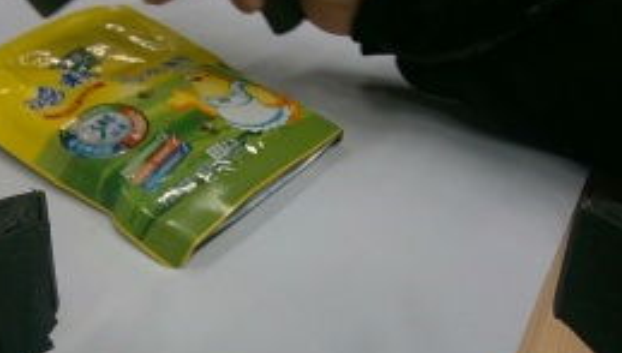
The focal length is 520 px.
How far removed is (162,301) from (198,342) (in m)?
0.024

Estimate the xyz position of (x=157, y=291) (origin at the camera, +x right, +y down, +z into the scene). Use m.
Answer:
(-0.062, 0.046, 0.202)

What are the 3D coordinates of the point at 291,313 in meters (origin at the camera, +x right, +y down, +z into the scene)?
(-0.008, 0.054, 0.206)

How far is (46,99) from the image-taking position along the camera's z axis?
269mm

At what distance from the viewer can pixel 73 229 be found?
21.9cm

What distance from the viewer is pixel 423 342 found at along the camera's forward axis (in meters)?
0.207

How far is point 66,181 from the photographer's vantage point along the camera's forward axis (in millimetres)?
234

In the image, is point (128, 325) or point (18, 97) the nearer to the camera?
point (128, 325)

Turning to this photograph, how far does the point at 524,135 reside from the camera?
13.69 inches

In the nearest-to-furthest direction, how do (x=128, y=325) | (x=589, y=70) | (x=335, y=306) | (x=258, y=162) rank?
(x=128, y=325) → (x=335, y=306) → (x=258, y=162) → (x=589, y=70)

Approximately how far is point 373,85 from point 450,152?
8.1cm

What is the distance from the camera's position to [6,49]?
0.990ft

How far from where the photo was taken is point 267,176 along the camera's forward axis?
9.72 inches

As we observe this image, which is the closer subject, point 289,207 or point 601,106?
point 289,207

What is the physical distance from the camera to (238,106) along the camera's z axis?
28.1 centimetres

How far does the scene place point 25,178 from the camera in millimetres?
239

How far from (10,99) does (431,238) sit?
0.229 meters

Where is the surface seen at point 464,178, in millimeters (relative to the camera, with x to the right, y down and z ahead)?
(84, 2, 300)

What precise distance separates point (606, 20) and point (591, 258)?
230 millimetres

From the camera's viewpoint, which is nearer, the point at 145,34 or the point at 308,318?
the point at 308,318

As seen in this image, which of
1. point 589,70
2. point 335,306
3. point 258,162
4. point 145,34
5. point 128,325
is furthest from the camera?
point 145,34

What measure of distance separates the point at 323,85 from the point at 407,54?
0.071m

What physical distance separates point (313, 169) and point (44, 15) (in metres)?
0.161
